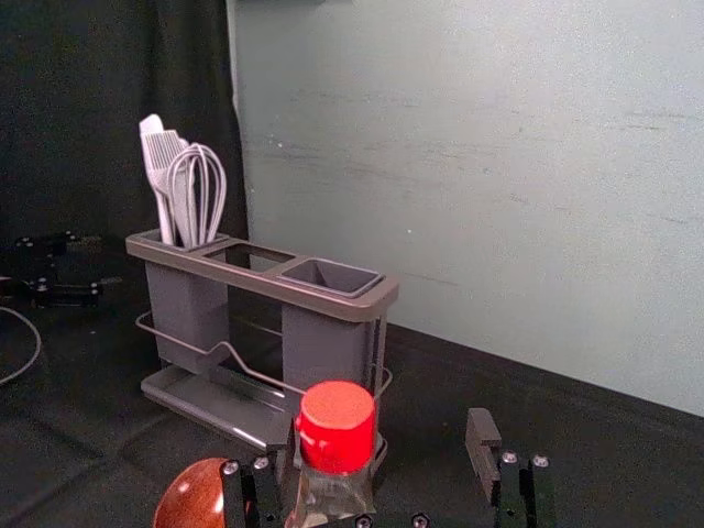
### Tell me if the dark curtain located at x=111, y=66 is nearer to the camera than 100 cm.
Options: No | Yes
Yes

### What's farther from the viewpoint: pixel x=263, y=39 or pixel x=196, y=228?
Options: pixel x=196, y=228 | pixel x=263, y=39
pixel x=263, y=39

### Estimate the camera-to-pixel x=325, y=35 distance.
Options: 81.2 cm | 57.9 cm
81.2 cm

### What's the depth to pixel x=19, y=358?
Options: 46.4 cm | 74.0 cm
46.4 cm

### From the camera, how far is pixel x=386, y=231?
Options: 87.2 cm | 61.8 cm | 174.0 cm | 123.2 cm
87.2 cm

